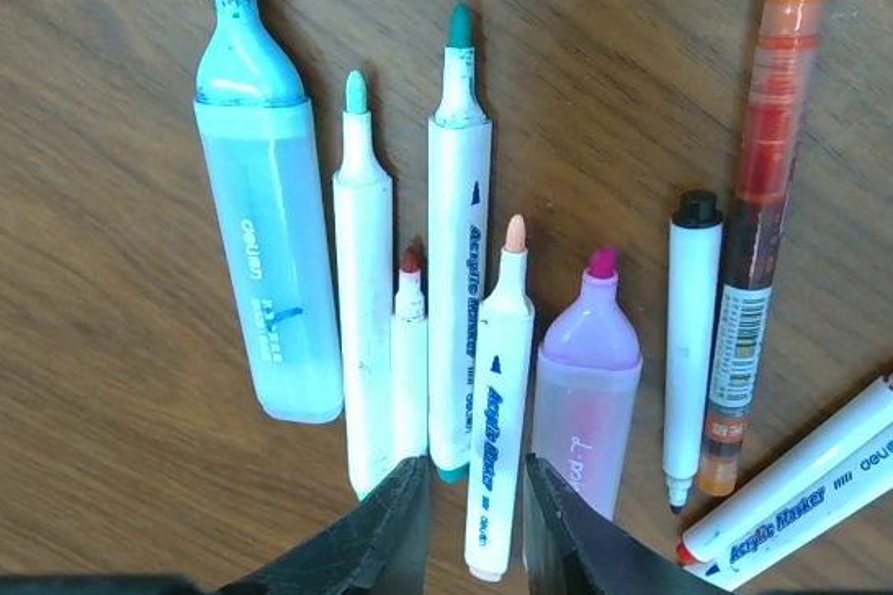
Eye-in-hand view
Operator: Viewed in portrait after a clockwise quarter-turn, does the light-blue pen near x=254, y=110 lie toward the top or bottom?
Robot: top
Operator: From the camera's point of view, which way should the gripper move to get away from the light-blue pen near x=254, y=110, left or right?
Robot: right
